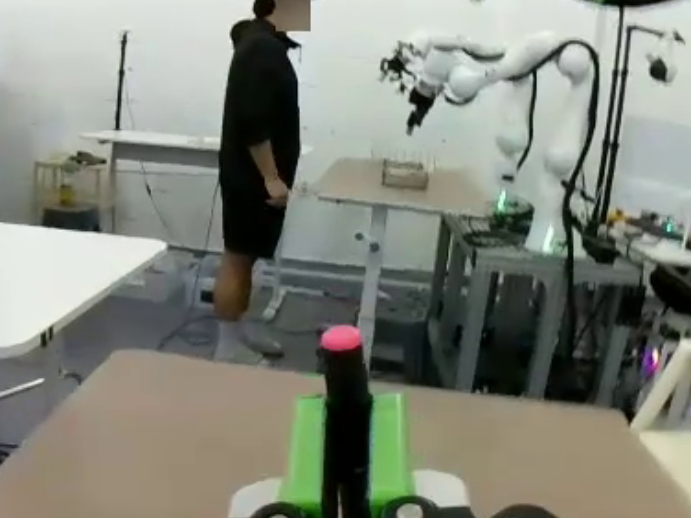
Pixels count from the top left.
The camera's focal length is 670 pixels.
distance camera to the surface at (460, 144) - 3.95 metres
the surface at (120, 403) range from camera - 0.63 metres
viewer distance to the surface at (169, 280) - 3.82 metres
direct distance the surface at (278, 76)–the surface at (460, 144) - 1.79 metres
